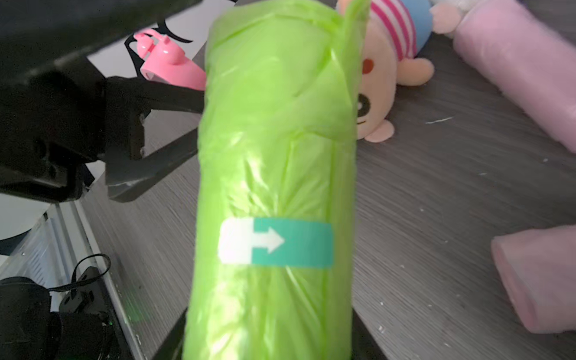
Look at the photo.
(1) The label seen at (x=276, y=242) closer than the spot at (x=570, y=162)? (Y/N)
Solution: Y
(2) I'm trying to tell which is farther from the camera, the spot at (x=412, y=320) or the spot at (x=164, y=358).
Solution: Farther: the spot at (x=412, y=320)
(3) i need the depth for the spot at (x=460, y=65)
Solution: It's roughly 298 millimetres from the lens.
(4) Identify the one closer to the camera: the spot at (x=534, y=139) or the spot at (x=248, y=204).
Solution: That would be the spot at (x=248, y=204).
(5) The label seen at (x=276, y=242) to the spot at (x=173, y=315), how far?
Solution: roughly 328 millimetres
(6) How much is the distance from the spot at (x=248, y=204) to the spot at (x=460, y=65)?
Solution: Looks like 314 millimetres.
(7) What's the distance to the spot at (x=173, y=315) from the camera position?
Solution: 343 millimetres from the camera.
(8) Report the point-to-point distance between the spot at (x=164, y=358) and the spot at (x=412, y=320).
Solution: Straight line: 222 millimetres.
